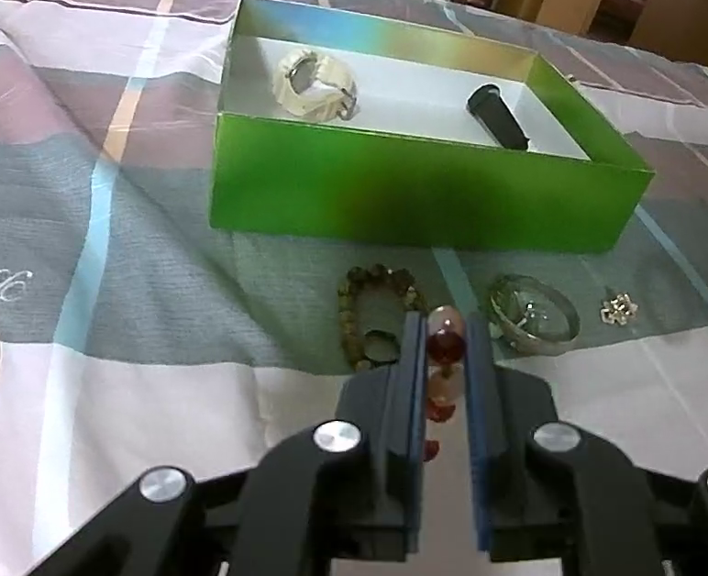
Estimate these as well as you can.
I need to know which is nearer the camera, the spot at <354, 160> or the spot at <439, 536>. Reply in plain English.
Answer: Going with the spot at <439, 536>.
Which of the spot at <36, 371> or the spot at <676, 43> is the shorter distance from the camera? Reply in plain English.
Answer: The spot at <36, 371> is the nearer one.
I'm checking: the small brooch further than 750 millimetres from the camera?
Answer: no
Where in the image do you see the green box, and how far from the camera (in millimeters)?
Answer: <424, 204>, 314 millimetres
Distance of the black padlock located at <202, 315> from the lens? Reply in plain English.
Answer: I can't tell, because I don't see any black padlock.
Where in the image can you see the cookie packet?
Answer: The camera can't see the cookie packet from here.
How far is the cream watch from me, looking through this camera? Reply in plain English.
Answer: About 425 millimetres.
